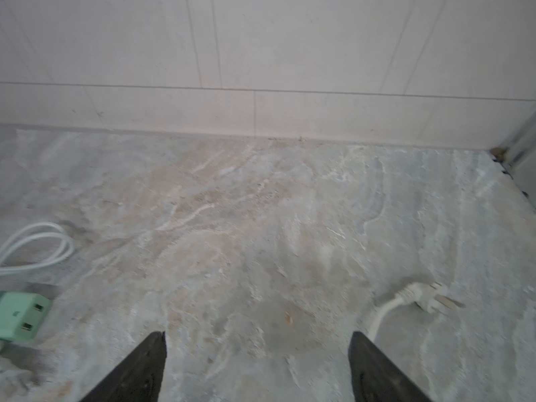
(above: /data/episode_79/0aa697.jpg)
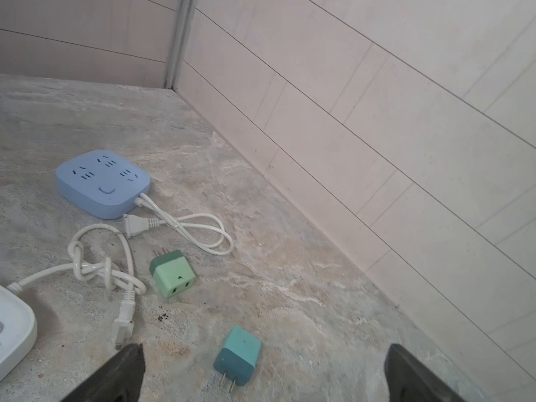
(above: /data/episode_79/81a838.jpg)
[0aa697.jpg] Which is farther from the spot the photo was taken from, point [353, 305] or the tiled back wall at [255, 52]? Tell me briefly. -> The tiled back wall at [255, 52], I'd say.
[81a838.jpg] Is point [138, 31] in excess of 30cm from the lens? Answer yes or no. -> yes
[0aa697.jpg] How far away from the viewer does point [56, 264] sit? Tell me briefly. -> About 26.4cm from the camera.
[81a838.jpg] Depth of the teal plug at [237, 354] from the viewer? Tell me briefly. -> It's roughly 26.6cm from the lens.
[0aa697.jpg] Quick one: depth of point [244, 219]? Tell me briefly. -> It's about 31.9cm away.
